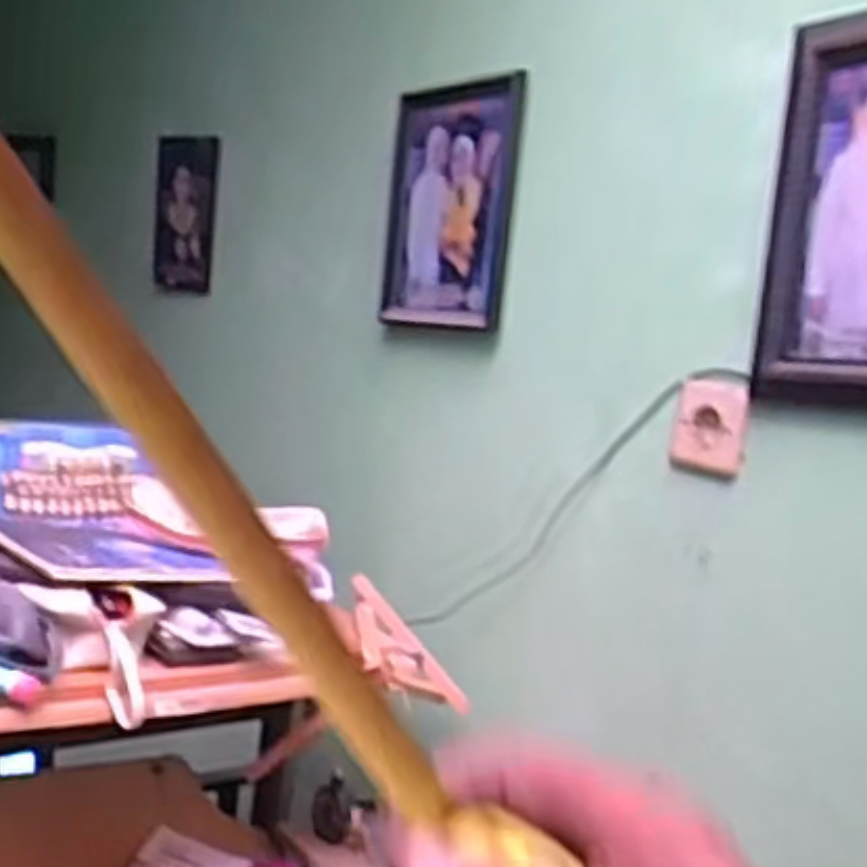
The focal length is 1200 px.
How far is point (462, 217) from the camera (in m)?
1.419
